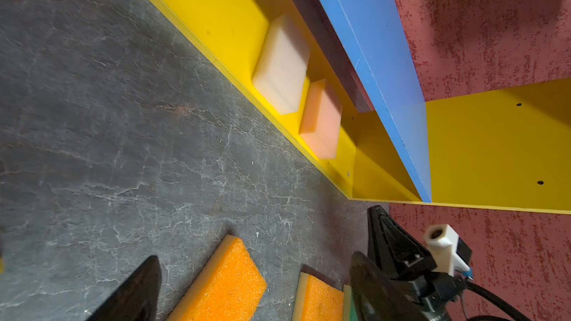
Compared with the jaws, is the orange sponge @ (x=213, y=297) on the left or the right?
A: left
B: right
A: left
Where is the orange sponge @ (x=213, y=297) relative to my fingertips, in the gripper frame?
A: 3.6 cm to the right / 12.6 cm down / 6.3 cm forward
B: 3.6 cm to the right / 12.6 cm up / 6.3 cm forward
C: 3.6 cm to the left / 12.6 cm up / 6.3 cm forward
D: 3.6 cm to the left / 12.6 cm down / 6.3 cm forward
D: 3.6 cm to the left / 12.6 cm down / 6.3 cm forward
